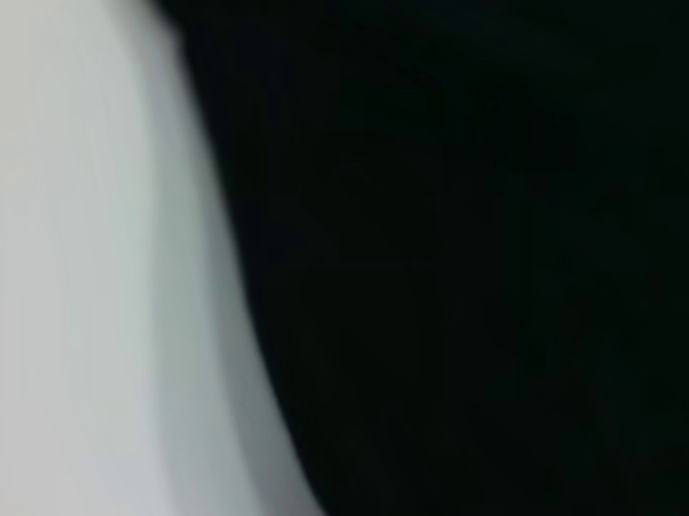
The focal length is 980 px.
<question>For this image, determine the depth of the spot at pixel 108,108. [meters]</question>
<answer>0.224</answer>
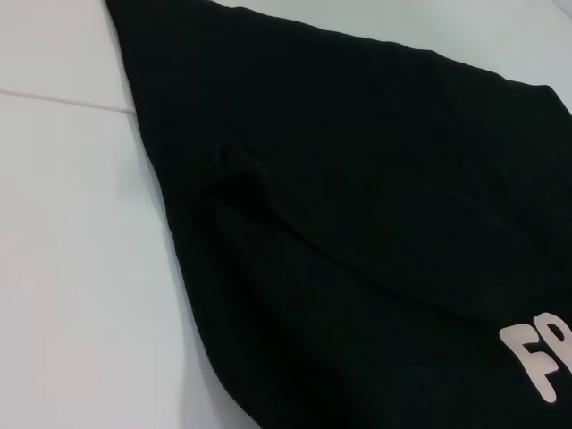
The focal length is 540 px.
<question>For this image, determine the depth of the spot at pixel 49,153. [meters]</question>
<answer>0.268</answer>
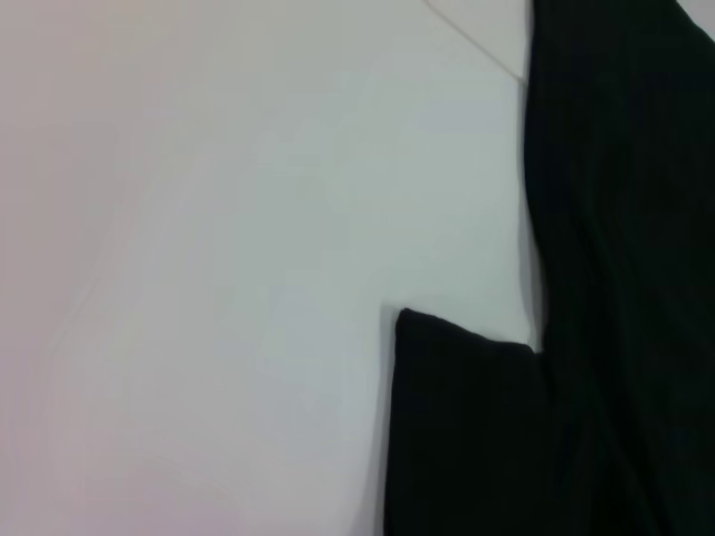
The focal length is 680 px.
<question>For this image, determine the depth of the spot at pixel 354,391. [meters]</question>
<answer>0.224</answer>
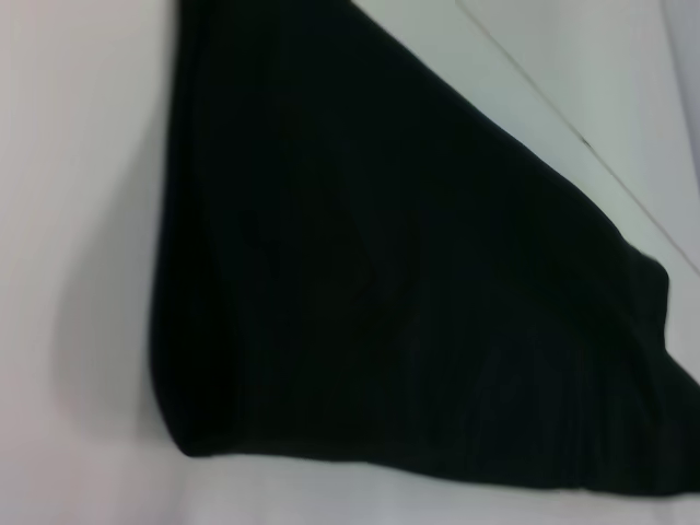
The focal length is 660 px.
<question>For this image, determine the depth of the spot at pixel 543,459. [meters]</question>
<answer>0.358</answer>
